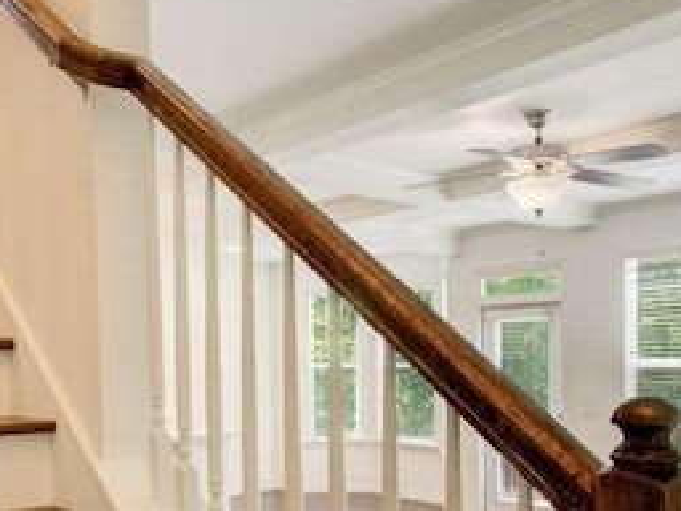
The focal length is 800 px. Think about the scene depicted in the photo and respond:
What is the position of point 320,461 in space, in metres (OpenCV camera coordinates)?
(-0.21, 2.26, 8.53)

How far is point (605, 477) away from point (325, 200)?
5.65 m

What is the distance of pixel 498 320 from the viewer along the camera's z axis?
24.0 ft

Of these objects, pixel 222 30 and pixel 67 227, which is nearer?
pixel 67 227

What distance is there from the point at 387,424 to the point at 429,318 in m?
0.18

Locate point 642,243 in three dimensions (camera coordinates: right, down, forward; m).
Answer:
(2.32, -0.07, 6.19)

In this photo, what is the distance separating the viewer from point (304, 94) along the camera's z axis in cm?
391

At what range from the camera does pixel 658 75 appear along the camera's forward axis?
3.64 meters

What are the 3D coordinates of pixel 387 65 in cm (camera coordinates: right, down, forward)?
(20, -77, 348)

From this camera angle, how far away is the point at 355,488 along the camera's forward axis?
8232 mm

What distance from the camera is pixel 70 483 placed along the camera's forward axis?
1.56m

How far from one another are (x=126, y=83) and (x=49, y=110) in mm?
344

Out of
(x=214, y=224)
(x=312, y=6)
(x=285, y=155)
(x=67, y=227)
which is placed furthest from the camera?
(x=285, y=155)

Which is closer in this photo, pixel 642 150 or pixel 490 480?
pixel 642 150

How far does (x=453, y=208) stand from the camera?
6266 millimetres

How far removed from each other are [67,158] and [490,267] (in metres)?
5.97

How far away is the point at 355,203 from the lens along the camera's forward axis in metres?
6.32

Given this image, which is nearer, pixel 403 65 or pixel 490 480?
pixel 403 65

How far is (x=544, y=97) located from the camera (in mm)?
3901

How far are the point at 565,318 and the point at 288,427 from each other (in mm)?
5921

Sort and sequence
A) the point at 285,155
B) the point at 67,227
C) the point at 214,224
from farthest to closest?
the point at 285,155, the point at 67,227, the point at 214,224

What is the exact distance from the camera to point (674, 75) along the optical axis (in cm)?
365

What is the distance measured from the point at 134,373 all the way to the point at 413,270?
260 inches
